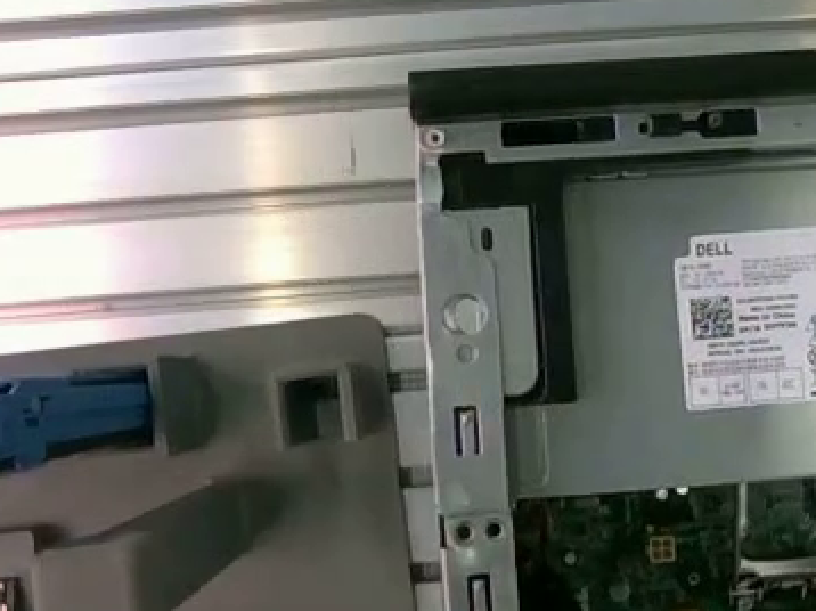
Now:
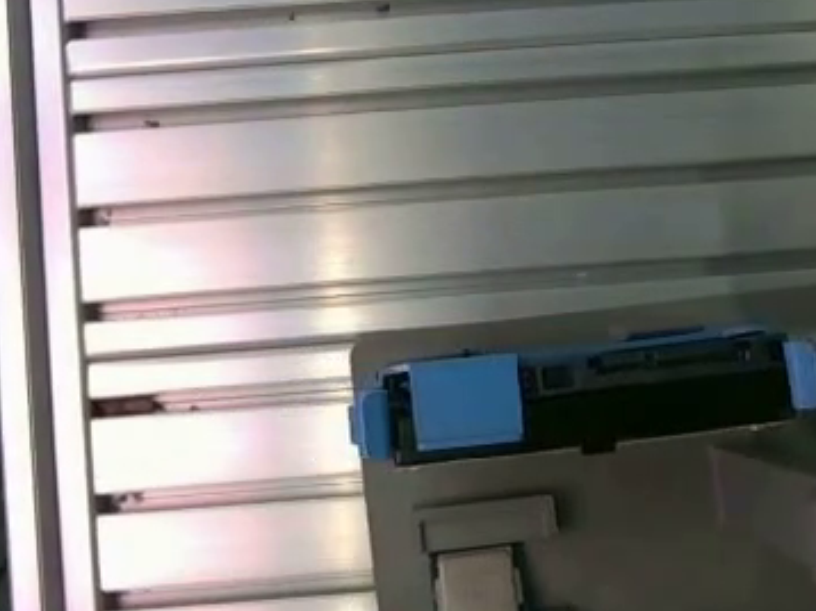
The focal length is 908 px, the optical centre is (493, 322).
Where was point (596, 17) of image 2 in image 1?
[122, 47]
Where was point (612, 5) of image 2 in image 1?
[138, 35]
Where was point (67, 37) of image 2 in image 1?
out of view
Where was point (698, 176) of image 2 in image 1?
[219, 208]
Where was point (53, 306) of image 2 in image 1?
out of view
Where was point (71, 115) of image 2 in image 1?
out of view
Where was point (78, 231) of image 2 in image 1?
out of view
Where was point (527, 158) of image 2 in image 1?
[47, 189]
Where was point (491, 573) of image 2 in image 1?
out of view
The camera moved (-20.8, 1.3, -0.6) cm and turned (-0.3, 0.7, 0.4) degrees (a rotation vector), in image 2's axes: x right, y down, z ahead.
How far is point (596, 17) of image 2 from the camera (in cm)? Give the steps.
Same point in image 1: (122, 47)
Lens distortion: small
Corrected for the turn = (122, 47) rotated by (0.3, -0.7, -0.4) degrees = (106, 43)
Shift in x = 106 - 596 = -490 px
Pixels from centre = 106 - 493 = -387 px
Depth = (focal length * move right - pixels from centre * move ahead) / shift = (908 * (-20.8) - (-387) * (-0.6)) / (-490) = (-18886.4 - 232.2) / (-490) = -19118.6 / (-490) = 39.0 cm
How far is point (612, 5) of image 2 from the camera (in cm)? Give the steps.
Same point in image 1: (138, 35)
Lens distortion: small
Corrected for the turn = (138, 35) rotated by (0.3, -0.7, -0.4) degrees = (123, 31)
Shift in x = 123 - 612 = -489 px
Pixels from centre = 123 - 493 = -370 px
Depth = (focal length * move right - pixels from centre * move ahead) / shift = (908 * (-20.8) - (-370) * (-0.6)) / (-489) = (-18886.4 - 222) / (-489) = -19108.4 / (-489) = 39.1 cm
